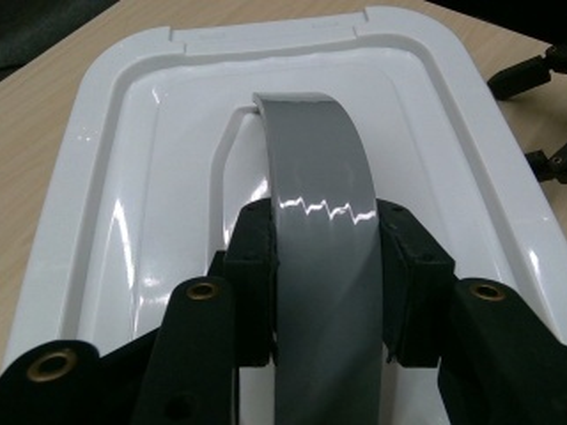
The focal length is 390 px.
Say the depth of point column 52, row 18. Answer in centimetres.
152.3 centimeters

Measure how far point column 0, row 73 and point column 107, row 30 are from each other. Answer in centimetres.
130.2 centimeters

From the camera, how far is point column 528, row 69? Answer in centimetres.
29.0 centimeters

What depth would a depth sensor at the camera report for point column 94, row 50? Answer in centimetres.
38.9 centimeters

Tell me which of point column 107, row 30 and point column 0, row 73 is more distant from the lens.
point column 0, row 73

How far into the scene is point column 248, row 270, counting from the camera? Answer in centimetres.
7.3 centimeters

how far away is point column 11, row 227 from the camera in this shot
Answer in centimetres.
29.0 centimeters

